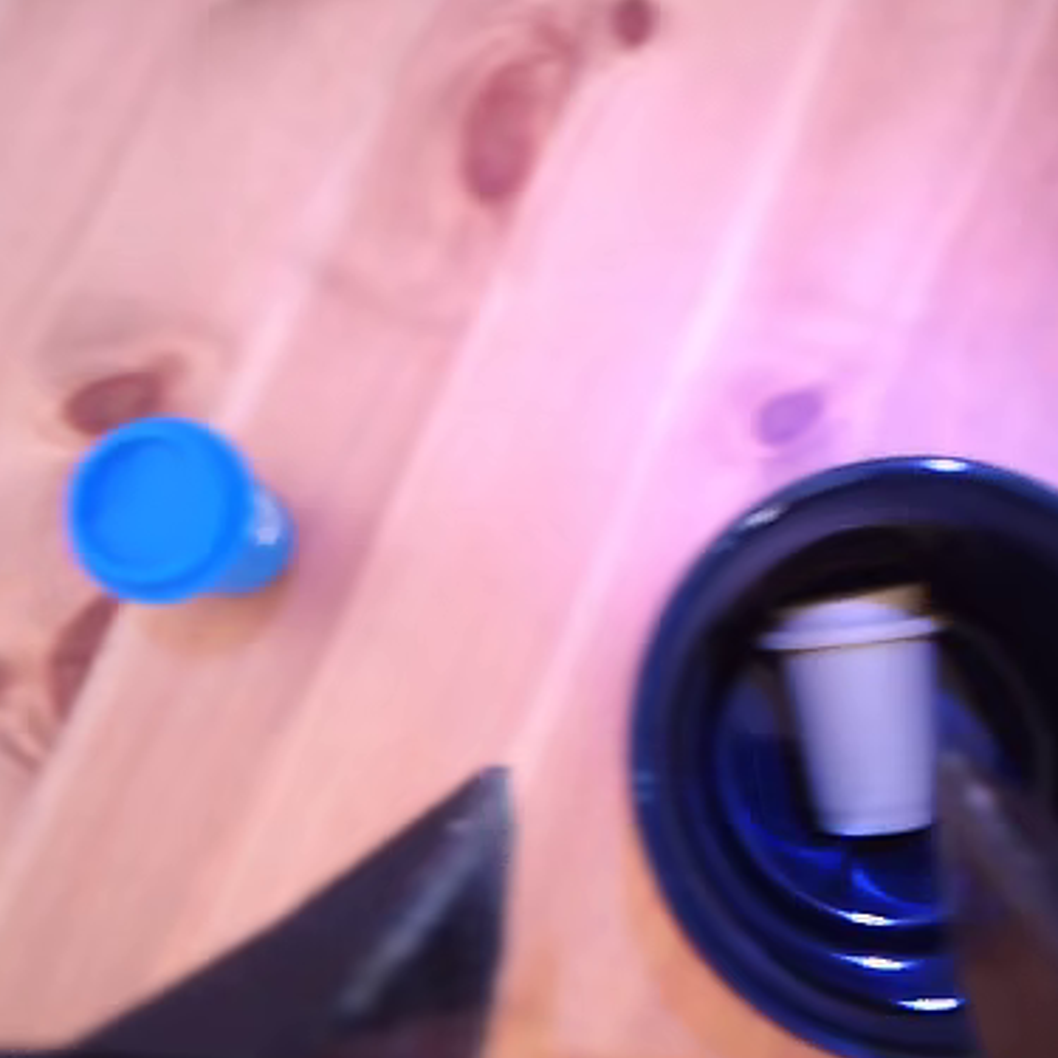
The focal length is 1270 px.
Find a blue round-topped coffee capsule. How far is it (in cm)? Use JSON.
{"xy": [167, 514], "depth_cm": 24.5}
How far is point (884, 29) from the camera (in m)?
0.293
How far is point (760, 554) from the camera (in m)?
0.187
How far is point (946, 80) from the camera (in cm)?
28.9
